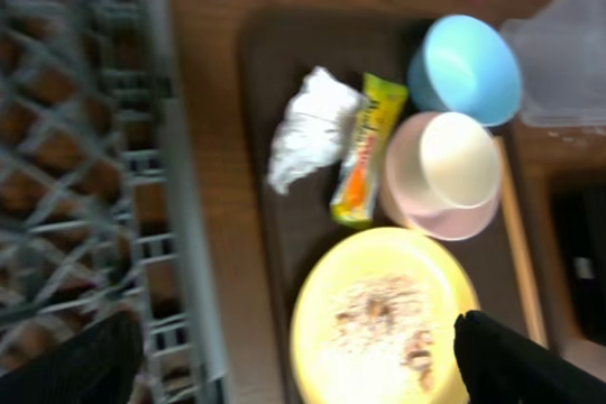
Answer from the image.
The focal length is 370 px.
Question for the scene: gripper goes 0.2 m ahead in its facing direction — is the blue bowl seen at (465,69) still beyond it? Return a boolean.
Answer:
True
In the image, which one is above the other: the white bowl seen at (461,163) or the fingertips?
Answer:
The white bowl seen at (461,163)
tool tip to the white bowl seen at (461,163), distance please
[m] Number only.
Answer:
0.256
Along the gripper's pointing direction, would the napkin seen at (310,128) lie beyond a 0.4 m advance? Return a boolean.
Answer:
False
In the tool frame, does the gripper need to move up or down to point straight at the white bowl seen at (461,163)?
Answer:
down
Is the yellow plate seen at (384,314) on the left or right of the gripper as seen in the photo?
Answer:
right
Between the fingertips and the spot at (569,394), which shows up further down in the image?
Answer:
The spot at (569,394)
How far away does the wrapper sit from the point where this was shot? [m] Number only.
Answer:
0.330
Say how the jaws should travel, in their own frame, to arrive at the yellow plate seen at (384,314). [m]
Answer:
right 0.081, down 0.165, forward 0.182
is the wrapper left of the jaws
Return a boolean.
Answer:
False
